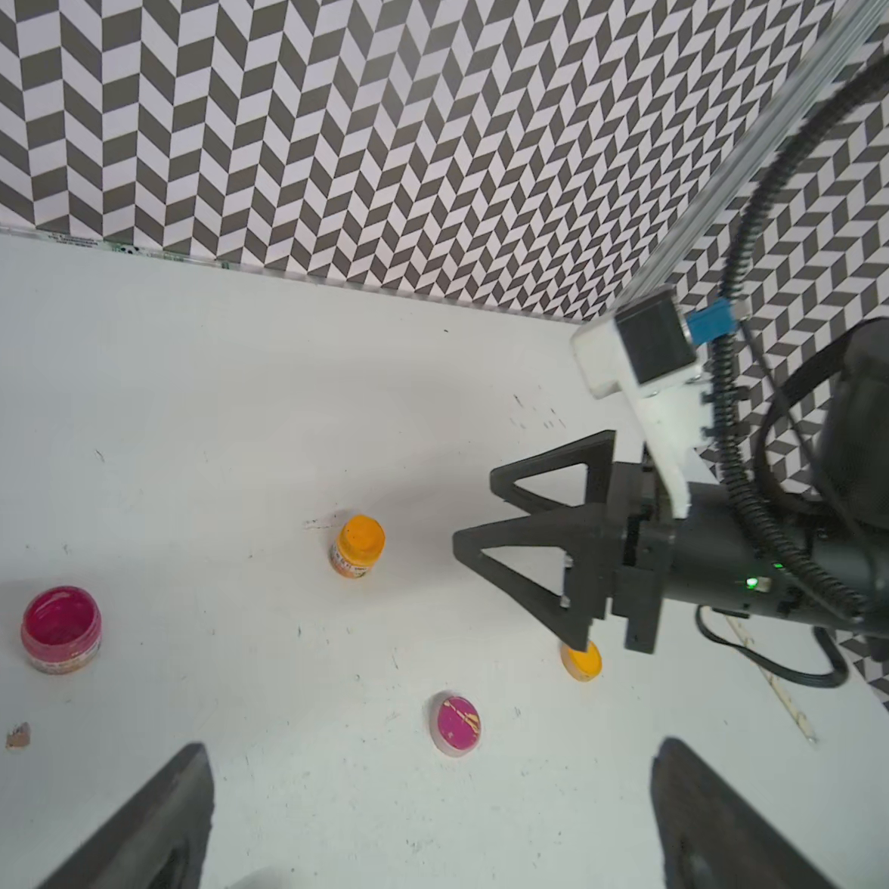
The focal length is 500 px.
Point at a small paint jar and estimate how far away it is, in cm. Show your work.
Location: (355, 550)
Endpoints: (340, 573), (375, 521)
Span in pixels = sqrt((375 - 340)^2 + (573 - 521)^2) = 63 px
Actual span ≈ 4.4 cm
Depth = focal length * actual span / span in pixels = 500 * 4.4 / 63 = 34.9 cm
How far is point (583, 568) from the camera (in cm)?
23.6
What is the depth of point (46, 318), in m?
0.401
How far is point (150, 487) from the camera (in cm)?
35.3
